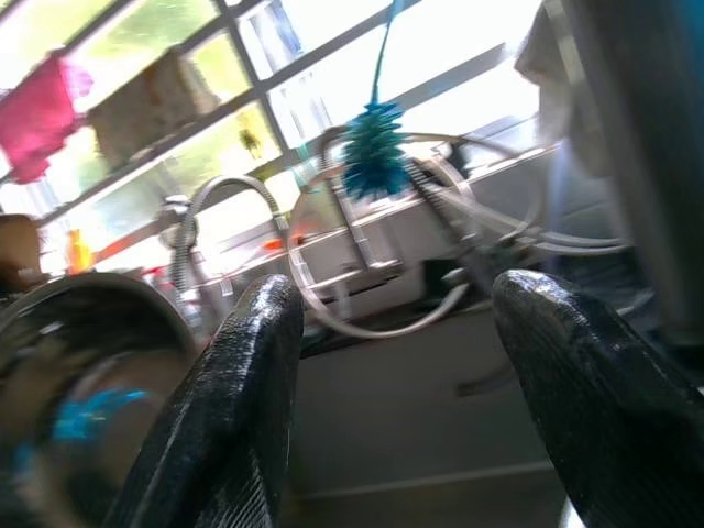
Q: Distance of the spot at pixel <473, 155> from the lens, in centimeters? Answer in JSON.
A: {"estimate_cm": 55}
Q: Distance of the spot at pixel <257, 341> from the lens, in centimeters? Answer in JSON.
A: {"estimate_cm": 7}
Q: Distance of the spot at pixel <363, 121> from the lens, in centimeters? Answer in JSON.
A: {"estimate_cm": 39}
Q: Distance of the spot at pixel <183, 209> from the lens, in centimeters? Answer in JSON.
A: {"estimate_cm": 70}
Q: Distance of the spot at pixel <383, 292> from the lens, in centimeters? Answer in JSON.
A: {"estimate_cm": 59}
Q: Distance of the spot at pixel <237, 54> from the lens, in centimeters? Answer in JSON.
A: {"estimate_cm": 61}
